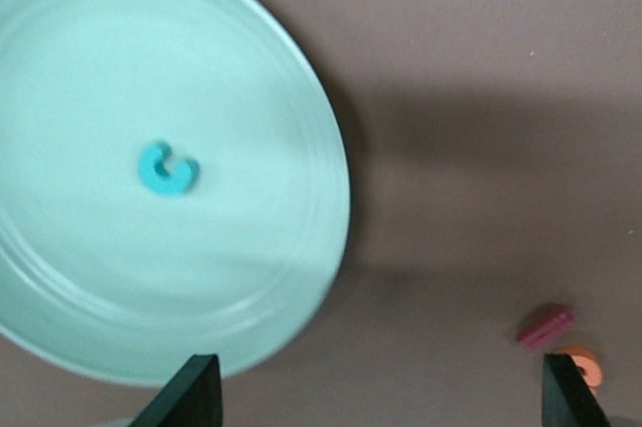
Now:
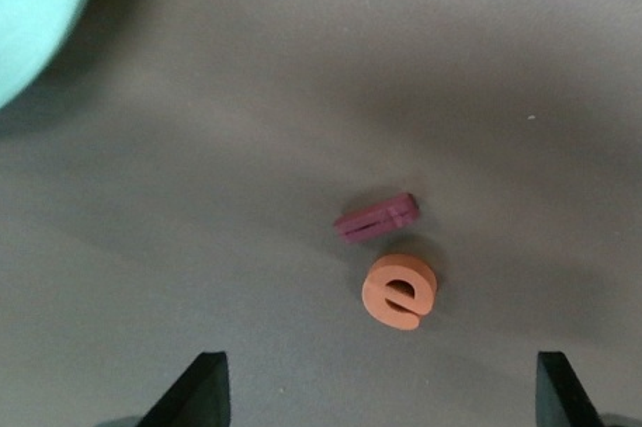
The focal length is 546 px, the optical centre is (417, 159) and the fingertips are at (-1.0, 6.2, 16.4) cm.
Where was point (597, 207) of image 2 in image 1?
out of view
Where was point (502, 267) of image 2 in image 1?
[641, 335]
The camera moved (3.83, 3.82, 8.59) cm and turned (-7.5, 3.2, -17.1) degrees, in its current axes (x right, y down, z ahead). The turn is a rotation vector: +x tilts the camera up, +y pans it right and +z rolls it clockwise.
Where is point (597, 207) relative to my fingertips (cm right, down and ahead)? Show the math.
In image 1: out of view, so can't triangulate
Estimated depth: about 17.4 cm
Right of the camera = (x - centre x) * depth / focal length = (597 - 417) * 17.4 / 546 = 5.7 cm
Down from the camera = (y - centre y) * depth / focal length = (207 - 159) * 17.4 / 546 = 1.5 cm
Offset = (right, down, depth) - fingertips = (5.7, 1.5, 17.4) - (-1.0, 6.2, 16.4) = (6.7, -4.7, 1.0) cm
Between the fingers? no
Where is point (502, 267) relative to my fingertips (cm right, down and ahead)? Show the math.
In image 1: (641, 335)
Lens distortion: small
Corrected for the turn = (641, 335) rotated by (7.5, -3.2, 17.1) degrees = (551, 307)
Shift in x = 551 - 502 = 49 px
Pixels from centre = 551 - 417 = 134 px
Depth = (focal length * move right - pixels from centre * move ahead) / shift = (546 * 3.83 - 134 * 8.59) / 49 = (2091.18 - 1151.06) / 49 = 940.12 / 49 = 19.2 cm
Right of the camera = (x - centre x) * depth / focal length = (502 - 417) * 19.2 / 546 = 3.0 cm
Down from the camera = (y - centre y) * depth / focal length = (267 - 159) * 19.2 / 546 = 3.8 cm
Offset = (right, down, depth) - fingertips = (3.0, 3.8, 19.2) - (-1.0, 6.2, 16.4) = (4.0, -2.4, 2.8) cm
Between the fingers? no
